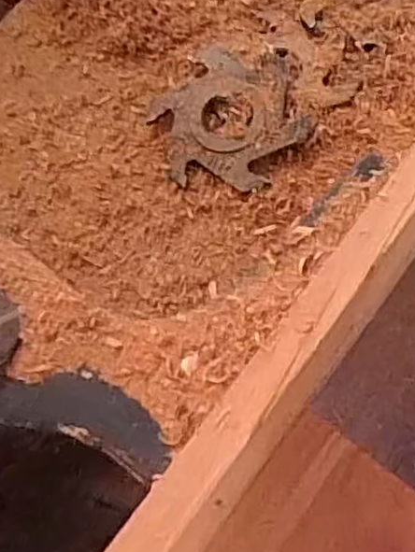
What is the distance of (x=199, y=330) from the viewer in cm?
29.3

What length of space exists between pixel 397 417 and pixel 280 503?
0.085 meters

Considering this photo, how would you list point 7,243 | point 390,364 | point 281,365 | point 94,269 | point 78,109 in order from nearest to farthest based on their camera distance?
point 281,365
point 7,243
point 390,364
point 94,269
point 78,109

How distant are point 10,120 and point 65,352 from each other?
0.855ft

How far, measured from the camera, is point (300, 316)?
0.938 feet

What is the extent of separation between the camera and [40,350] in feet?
0.972

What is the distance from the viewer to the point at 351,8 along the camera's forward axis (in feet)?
1.585

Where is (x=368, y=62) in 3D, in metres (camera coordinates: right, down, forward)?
(0.120, -0.159, 0.466)

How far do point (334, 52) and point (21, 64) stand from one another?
0.801 feet

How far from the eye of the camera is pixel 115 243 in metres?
0.446

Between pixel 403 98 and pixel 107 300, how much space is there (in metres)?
0.252

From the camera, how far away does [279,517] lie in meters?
0.357

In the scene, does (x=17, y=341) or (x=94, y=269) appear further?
(x=94, y=269)

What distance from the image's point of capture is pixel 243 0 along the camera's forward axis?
0.505 metres

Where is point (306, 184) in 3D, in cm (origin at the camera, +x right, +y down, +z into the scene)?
(6.8, -6.3, 44.5)

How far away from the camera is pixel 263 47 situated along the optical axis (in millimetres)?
478

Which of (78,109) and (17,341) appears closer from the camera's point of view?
(17,341)

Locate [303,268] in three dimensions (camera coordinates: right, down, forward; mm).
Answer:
(44, -4, 298)

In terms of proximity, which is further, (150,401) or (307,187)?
(307,187)

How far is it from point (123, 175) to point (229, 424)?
0.240m

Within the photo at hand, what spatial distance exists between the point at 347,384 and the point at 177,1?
12.93 inches

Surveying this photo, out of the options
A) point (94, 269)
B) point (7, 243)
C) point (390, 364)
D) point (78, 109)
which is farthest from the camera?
point (78, 109)

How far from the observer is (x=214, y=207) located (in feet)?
1.461
